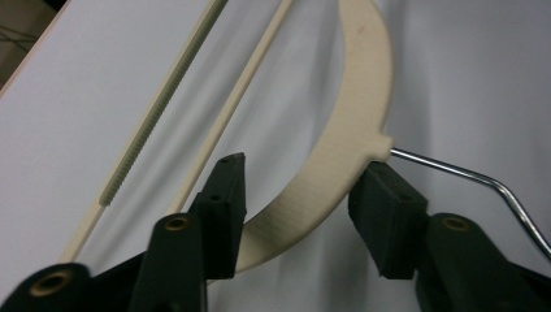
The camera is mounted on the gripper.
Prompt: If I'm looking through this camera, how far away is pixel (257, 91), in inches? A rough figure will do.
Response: approximately 7 in

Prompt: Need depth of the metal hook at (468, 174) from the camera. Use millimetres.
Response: approximately 109 mm

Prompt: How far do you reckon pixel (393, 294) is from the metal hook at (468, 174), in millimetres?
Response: approximately 55 mm

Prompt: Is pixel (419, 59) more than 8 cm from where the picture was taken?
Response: yes

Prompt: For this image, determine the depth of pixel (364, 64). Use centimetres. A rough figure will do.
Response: approximately 10 cm

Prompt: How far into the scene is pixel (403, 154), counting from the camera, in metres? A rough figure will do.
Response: approximately 0.12 m

